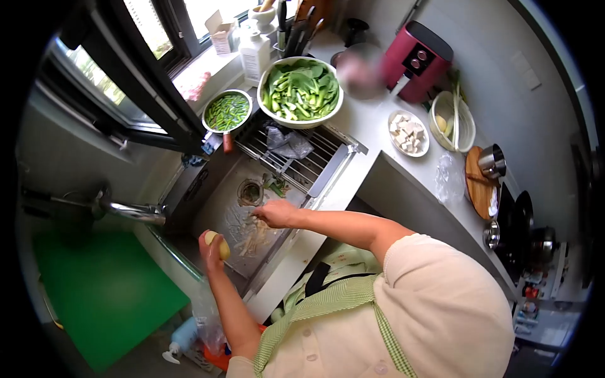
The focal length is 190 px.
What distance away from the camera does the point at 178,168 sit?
0.53 metres

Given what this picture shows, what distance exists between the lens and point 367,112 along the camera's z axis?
0.64 m

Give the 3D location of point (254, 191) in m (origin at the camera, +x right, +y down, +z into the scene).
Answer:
(-0.223, -0.017, 0.776)

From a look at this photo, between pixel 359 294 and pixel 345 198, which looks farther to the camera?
pixel 345 198

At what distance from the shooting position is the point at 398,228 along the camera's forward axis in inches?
12.00

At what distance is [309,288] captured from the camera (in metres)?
0.38

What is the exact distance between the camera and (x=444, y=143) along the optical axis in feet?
2.12

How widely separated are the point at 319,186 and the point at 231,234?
0.40m

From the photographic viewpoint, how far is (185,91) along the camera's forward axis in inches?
16.83

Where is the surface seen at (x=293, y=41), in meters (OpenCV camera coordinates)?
(-0.053, -0.534, 0.514)

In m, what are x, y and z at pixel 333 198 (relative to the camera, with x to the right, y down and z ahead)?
(0.075, 0.011, 0.592)

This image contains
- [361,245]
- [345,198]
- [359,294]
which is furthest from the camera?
[345,198]

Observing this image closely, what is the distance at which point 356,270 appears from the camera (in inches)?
16.63

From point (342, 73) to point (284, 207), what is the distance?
0.58 meters

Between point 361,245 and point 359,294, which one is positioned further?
point 361,245

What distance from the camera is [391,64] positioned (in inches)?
21.79

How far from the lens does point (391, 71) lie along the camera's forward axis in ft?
1.90

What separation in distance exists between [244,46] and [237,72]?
0.413ft

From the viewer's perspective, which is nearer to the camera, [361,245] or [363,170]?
[361,245]

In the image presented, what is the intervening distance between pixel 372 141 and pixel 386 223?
0.40 meters

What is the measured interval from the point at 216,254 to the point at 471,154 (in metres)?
0.96

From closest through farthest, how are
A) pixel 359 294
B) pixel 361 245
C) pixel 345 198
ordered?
pixel 359 294, pixel 361 245, pixel 345 198

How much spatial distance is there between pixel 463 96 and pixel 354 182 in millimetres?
752
